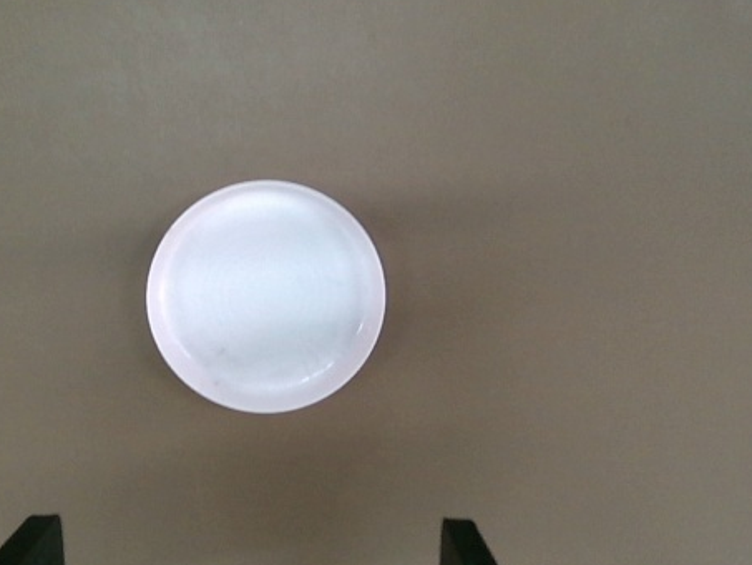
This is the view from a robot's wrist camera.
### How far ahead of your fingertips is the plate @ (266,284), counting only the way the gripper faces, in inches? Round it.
14 inches.

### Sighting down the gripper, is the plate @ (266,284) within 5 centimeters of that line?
yes

